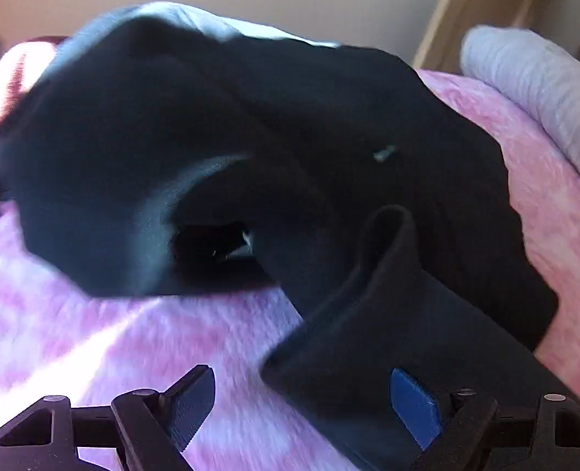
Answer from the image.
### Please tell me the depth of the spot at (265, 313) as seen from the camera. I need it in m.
Around 0.209 metres.

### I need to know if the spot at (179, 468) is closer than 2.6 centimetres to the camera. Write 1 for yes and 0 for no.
0

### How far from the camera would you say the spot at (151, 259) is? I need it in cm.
18.0 centimetres or so.

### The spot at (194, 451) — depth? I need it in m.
Close to 0.152 metres.

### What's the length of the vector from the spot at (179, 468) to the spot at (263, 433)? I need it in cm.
Close to 11.6 centimetres.

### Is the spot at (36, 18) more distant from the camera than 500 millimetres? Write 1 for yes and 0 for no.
1

